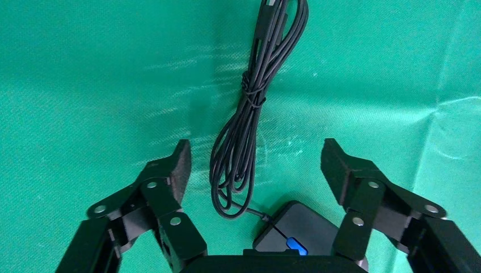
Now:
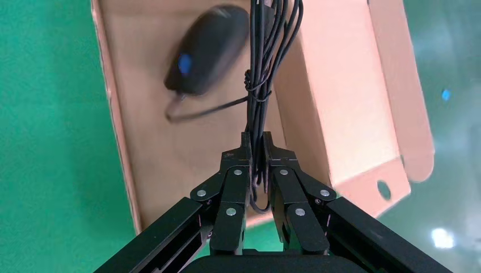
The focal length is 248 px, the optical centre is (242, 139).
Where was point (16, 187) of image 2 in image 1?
out of view
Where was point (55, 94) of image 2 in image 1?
out of view
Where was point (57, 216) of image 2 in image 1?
out of view
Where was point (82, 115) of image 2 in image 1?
out of view
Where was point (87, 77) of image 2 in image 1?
out of view
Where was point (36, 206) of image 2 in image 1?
out of view
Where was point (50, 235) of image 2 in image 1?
out of view
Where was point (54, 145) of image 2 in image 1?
out of view
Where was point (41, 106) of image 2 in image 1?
out of view
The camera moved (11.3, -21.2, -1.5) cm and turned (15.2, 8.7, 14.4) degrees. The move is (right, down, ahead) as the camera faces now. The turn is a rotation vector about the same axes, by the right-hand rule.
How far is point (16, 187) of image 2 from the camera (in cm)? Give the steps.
Match in image 1: out of view, so can't triangulate
Depth ≈ 18.6 cm
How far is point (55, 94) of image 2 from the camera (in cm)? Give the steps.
Match in image 1: out of view, so can't triangulate
Depth ≈ 20.2 cm
